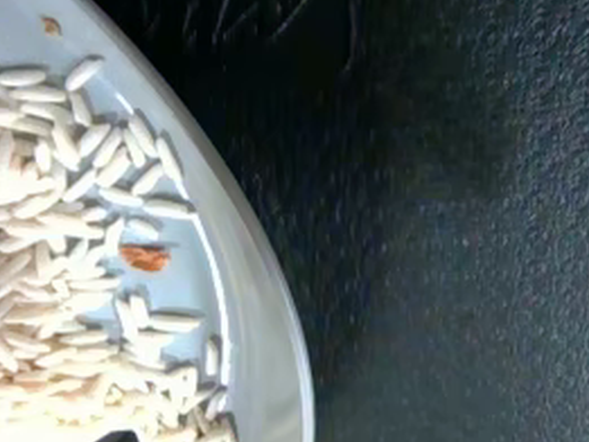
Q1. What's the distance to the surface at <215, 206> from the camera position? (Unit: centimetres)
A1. I'd estimate 11.4 centimetres.

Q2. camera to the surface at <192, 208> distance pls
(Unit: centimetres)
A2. Roughly 11.6 centimetres.

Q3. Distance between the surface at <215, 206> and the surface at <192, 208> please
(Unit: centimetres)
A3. Close to 0.4 centimetres.

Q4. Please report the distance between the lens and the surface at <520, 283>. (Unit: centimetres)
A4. 12.3 centimetres.

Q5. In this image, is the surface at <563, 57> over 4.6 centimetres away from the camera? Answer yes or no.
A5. yes

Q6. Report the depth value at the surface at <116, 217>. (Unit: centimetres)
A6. Looks like 11.5 centimetres.

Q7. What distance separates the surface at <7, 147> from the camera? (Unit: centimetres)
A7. The surface at <7, 147> sits about 10.9 centimetres away.

